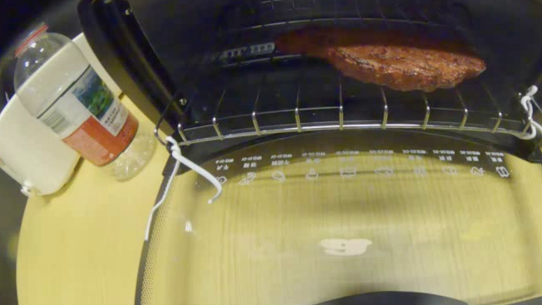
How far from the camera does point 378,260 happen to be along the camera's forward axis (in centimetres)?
12.9

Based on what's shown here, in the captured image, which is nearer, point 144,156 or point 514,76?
point 514,76

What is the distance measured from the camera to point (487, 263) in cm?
10.6

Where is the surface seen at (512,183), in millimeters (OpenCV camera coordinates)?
(174, 14, 135)

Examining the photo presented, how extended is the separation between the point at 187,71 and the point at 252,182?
0.106m

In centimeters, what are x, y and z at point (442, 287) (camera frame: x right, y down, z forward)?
(9.4, 8.3, 10.7)

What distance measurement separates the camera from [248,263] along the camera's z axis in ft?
0.496

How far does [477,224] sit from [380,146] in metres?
0.094

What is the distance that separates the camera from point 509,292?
0.088m

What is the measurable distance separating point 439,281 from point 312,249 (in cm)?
7.9

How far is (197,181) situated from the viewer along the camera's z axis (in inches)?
8.09

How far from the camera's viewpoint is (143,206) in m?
0.216

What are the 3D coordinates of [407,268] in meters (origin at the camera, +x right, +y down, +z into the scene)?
(0.075, 0.072, 0.121)

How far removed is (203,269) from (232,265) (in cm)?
2.3

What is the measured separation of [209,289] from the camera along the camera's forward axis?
0.486 feet

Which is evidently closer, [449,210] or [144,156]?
[449,210]

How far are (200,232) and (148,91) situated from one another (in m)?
0.117

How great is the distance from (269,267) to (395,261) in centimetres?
7.5

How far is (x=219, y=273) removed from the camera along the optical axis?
0.503 ft

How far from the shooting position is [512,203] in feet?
0.414
